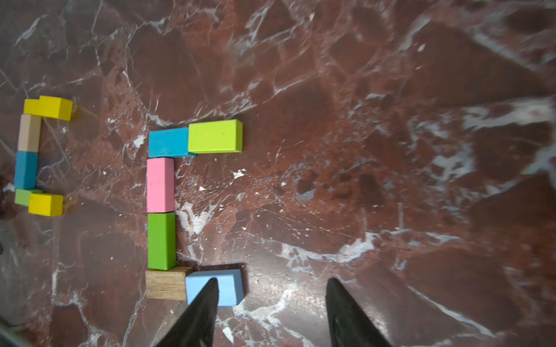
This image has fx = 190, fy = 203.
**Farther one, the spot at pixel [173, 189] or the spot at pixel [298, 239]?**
The spot at pixel [173, 189]

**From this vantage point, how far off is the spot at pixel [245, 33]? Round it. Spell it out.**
Twenty-two centimetres

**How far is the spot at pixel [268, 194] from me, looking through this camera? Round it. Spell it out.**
Twenty centimetres

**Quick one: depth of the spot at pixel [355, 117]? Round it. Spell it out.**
Eighteen centimetres

